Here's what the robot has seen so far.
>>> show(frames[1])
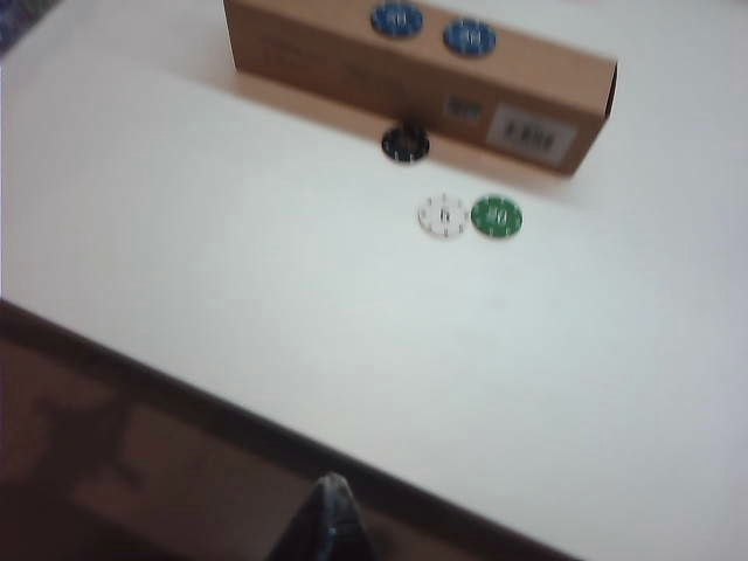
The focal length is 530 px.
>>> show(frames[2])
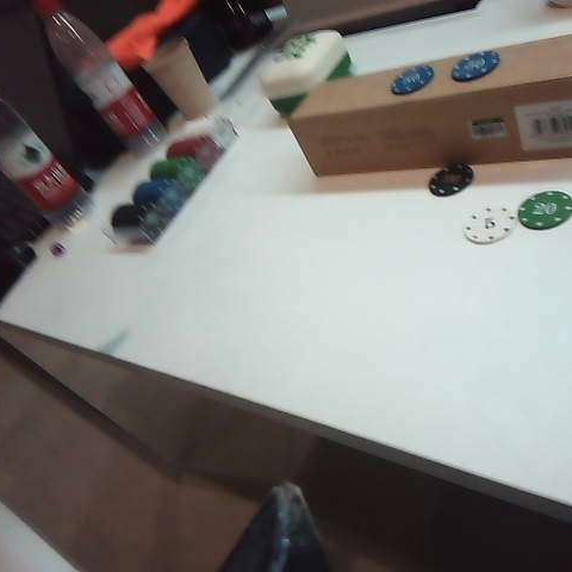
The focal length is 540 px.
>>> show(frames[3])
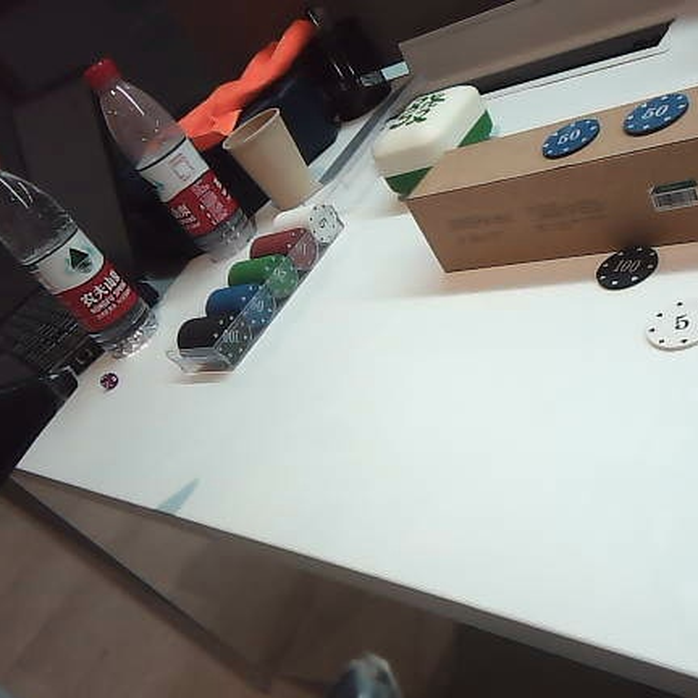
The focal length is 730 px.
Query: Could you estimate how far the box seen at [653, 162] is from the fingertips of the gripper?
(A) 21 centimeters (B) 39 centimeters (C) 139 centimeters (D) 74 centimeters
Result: B
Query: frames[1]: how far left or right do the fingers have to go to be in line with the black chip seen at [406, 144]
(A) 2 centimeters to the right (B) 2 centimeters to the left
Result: A
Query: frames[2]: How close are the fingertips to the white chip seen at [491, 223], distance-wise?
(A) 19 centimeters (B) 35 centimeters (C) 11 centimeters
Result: B
